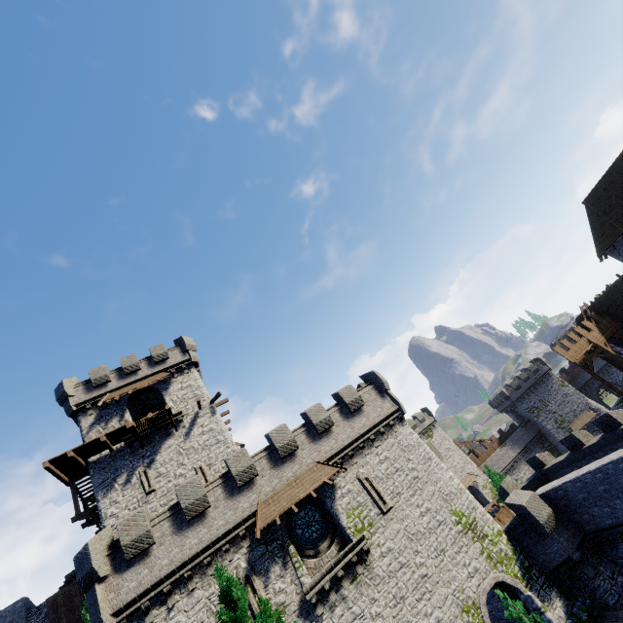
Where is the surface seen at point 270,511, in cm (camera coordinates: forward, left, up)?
(1747, 232, -1122)

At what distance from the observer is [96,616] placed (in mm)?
14102

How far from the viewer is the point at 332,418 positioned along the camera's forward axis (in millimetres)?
22484

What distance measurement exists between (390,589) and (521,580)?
25.2 feet

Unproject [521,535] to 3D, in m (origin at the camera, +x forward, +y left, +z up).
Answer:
(18.91, -12.73, -13.62)

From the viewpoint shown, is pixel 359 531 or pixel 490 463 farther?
pixel 490 463

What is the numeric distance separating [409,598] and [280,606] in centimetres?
673

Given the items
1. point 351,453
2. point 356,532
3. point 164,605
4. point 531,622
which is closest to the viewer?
point 531,622

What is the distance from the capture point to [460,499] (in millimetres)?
20141

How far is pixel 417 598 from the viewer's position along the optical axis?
16406 millimetres

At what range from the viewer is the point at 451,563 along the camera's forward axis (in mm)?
17688

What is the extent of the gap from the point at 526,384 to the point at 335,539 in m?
60.1

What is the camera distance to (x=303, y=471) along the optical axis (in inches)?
774

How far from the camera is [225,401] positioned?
1160 inches

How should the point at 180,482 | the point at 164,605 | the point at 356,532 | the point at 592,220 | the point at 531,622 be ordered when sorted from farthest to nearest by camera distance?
the point at 592,220, the point at 180,482, the point at 356,532, the point at 164,605, the point at 531,622

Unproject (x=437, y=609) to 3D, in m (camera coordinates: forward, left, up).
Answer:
(16.19, -6.55, -15.50)

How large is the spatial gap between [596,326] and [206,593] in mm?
40107

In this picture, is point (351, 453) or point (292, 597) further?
point (351, 453)

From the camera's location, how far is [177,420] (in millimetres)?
26547

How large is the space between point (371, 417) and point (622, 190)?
121 feet

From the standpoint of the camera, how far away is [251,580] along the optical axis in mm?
15914

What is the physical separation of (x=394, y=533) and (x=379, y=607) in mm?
3472

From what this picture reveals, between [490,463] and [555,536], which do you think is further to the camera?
[490,463]
